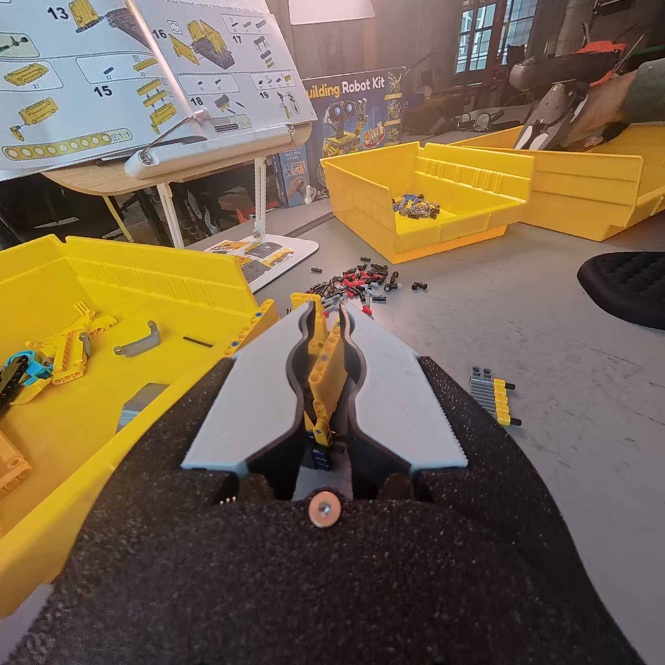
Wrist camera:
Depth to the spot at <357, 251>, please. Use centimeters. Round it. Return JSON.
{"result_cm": 44}
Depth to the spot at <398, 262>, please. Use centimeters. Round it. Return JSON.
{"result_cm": 39}
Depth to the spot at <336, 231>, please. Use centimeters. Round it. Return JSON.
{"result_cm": 51}
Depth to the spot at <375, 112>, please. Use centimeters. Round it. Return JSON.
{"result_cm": 63}
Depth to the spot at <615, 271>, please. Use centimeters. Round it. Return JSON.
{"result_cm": 29}
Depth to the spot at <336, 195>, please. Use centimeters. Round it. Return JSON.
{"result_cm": 52}
